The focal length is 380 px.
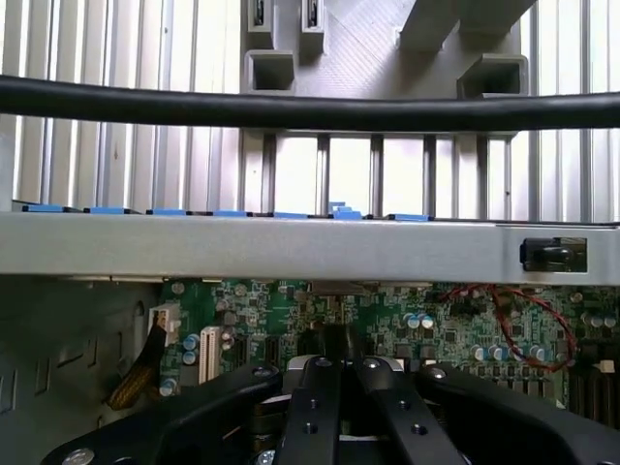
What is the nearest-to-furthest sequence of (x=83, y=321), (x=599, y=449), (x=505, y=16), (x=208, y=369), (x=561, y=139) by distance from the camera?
(x=599, y=449) < (x=83, y=321) < (x=208, y=369) < (x=505, y=16) < (x=561, y=139)

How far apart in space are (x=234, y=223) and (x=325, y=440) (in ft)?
0.186

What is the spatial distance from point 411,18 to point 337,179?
0.116 metres

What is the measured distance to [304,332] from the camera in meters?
0.254

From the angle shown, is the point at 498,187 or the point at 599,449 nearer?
the point at 599,449

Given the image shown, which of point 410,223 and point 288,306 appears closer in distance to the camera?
point 410,223

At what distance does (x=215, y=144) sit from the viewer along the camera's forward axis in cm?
27.6

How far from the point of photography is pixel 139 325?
23.8 cm

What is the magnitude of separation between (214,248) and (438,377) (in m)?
0.072

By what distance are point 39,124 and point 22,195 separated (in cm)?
5.2

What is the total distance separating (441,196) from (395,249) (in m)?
0.195

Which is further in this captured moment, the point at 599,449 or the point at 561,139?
the point at 561,139

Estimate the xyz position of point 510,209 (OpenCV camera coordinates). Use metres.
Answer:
(0.149, -0.020, 0.282)

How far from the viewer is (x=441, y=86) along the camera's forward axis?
279mm

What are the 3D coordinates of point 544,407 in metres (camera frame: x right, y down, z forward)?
(0.055, 0.040, 0.088)

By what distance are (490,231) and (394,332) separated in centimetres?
16.3

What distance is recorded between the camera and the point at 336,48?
27.6 centimetres

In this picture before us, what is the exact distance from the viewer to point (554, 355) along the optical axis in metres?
0.256

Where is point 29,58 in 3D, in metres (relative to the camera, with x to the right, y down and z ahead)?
(-0.201, -0.128, 0.271)

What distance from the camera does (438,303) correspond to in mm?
255

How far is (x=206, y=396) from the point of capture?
3.71 inches

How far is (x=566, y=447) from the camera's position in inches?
2.90

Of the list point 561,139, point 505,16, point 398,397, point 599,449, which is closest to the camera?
point 599,449
